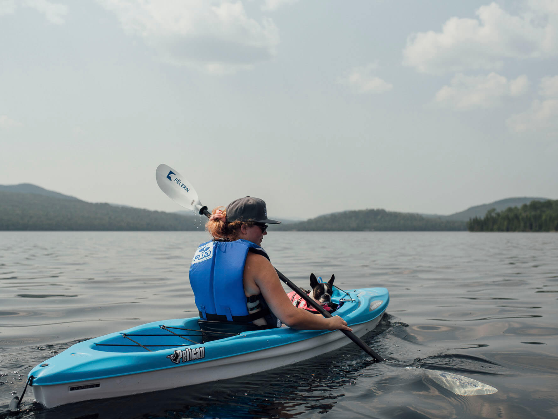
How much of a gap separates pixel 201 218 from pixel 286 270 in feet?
29.8

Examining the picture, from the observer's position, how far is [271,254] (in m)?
22.7

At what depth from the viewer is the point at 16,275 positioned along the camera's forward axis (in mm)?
12879

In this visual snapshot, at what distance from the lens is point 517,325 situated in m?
7.07

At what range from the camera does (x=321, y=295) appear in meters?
6.29

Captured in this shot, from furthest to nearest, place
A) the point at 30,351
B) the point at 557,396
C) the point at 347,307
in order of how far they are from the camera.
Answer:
the point at 347,307
the point at 30,351
the point at 557,396

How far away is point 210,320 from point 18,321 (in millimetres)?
4492

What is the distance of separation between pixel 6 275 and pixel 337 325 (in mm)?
11993

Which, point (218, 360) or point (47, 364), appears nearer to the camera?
point (47, 364)

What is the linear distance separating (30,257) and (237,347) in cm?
1973

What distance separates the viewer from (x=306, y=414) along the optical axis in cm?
351

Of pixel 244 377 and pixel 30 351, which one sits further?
pixel 30 351

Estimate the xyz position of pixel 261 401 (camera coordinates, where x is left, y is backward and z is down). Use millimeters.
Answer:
(155, -3743, 1703)

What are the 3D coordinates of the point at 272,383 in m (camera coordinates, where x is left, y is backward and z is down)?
(0.07, -4.21, 1.73)

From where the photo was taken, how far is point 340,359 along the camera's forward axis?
16.9 feet

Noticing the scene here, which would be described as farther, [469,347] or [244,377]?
[469,347]

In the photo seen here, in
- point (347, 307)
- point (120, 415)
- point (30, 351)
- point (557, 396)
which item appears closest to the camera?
point (120, 415)

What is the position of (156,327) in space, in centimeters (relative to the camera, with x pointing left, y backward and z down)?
(135, -465, 131)

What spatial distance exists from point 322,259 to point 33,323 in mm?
14627

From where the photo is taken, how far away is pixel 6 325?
6720 mm

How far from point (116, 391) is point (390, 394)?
8.17 ft

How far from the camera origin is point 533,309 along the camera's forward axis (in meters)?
8.36

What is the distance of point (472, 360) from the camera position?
518 centimetres
